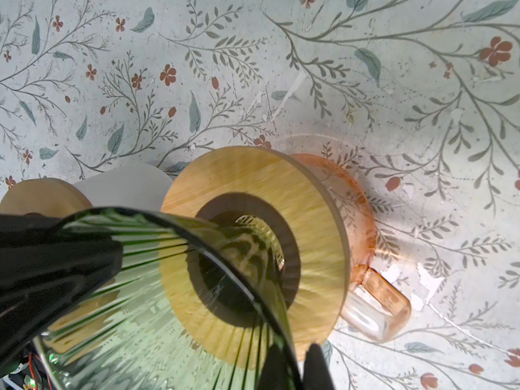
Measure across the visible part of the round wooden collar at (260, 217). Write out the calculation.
True size ≈ 8.7 cm
Opposite edges: (203, 155), (341, 306)
Size in the image = √((341 − 203)² + (306 − 155)²) = 205 px
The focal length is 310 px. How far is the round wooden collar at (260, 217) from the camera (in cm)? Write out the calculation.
Distance = focal length × true size ÷ size in the image = 310 × 8.7 ÷ 205 = 13.2 cm
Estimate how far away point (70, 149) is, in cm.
32.2
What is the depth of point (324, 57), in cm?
22.1
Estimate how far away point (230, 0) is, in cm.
24.2
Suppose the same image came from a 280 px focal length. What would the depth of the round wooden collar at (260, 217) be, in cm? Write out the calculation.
Distance = focal length × true size ÷ size in the image = 280 × 8.7 ÷ 205 = 11.9 cm
